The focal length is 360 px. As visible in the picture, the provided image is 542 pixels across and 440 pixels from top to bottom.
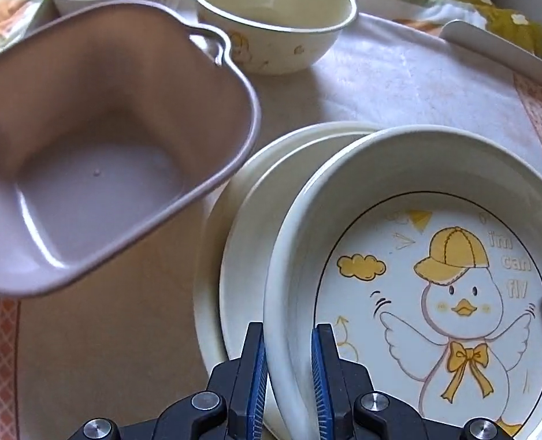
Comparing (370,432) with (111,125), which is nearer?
(370,432)

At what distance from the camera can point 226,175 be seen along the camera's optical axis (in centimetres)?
12.6

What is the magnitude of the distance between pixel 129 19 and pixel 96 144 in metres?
0.075

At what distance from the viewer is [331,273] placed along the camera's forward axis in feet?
0.449

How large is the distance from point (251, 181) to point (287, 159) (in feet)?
0.061

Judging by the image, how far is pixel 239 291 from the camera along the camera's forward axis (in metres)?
0.133

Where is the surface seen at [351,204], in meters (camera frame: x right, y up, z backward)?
(0.033, 0.006, -0.143)

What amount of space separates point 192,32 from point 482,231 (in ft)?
0.577

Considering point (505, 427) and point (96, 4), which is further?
point (96, 4)

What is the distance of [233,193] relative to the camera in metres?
0.150

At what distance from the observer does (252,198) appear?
0.145 metres

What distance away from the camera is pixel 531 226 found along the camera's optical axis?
0.483 feet

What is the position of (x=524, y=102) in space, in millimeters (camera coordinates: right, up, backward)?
(288, 142, -318)

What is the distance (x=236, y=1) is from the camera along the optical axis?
9.02 inches

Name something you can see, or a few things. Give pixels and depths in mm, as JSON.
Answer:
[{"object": "duck plate", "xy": [435, 260], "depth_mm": 142}]

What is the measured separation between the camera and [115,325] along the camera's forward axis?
0.493 feet

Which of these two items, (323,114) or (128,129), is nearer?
(128,129)

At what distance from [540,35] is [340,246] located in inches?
37.14
